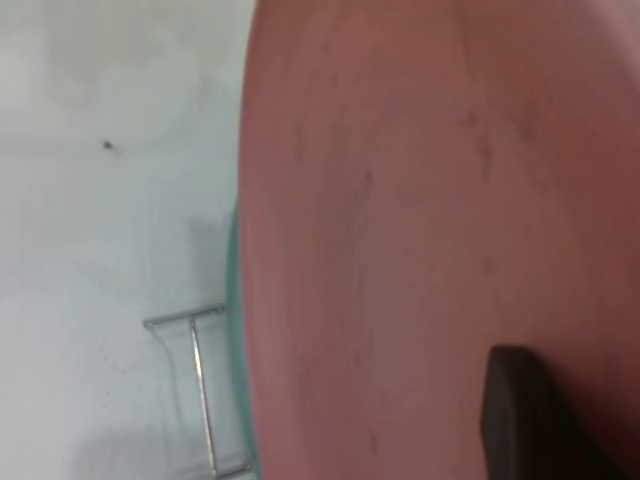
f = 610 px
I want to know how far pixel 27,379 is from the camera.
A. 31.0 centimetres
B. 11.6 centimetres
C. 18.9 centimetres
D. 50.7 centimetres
A.
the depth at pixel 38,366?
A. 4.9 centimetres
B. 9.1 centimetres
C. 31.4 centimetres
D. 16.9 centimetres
C.
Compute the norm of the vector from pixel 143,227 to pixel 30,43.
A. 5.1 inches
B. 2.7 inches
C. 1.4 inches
A.
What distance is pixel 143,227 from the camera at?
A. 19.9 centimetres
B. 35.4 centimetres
B.
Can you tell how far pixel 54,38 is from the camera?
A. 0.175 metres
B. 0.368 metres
B.
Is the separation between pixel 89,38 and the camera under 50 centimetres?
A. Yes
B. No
A.
